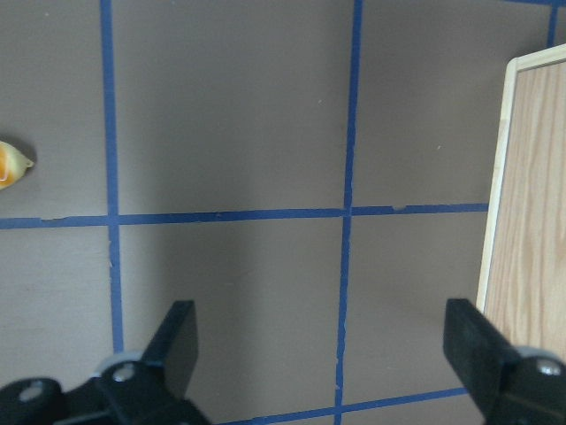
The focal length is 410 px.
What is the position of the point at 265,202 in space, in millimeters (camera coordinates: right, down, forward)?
(-25, -9, 429)

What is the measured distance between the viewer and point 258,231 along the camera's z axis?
0.43m

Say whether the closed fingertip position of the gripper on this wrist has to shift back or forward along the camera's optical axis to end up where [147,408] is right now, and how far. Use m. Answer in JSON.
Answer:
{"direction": "back", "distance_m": 0.076}

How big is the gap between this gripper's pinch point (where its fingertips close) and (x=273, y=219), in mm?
278

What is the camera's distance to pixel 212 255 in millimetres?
426

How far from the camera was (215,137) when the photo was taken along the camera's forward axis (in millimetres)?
408

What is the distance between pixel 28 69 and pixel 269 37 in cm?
21.9

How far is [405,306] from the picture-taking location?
0.49m

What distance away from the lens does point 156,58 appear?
15.17 inches

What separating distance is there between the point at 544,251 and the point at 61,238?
472 mm

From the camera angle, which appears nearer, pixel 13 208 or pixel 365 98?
pixel 13 208

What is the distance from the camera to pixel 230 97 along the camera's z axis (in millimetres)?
405

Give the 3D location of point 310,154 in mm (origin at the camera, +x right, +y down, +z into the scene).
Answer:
(21, -59, 432)

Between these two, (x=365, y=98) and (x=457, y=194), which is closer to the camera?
(x=365, y=98)

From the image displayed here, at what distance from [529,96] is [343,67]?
0.652ft

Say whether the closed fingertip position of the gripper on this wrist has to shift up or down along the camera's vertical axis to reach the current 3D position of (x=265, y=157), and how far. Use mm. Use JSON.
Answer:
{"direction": "up", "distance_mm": 94}

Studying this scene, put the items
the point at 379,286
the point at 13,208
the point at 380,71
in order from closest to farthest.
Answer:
the point at 13,208
the point at 380,71
the point at 379,286

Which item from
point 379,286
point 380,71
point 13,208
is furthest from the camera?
point 379,286

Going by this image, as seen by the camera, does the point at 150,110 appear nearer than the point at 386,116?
Yes

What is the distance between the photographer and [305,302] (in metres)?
0.46

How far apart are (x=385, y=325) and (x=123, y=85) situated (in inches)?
14.91

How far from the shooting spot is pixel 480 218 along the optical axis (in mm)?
490

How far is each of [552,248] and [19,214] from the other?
1.666 feet

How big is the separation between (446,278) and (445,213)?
0.08m

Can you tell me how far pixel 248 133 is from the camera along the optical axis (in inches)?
16.32

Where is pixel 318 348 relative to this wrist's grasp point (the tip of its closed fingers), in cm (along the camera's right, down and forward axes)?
(2.1, 11.7, 31.0)

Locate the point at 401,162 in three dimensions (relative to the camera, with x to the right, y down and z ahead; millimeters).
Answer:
(122, -54, 456)
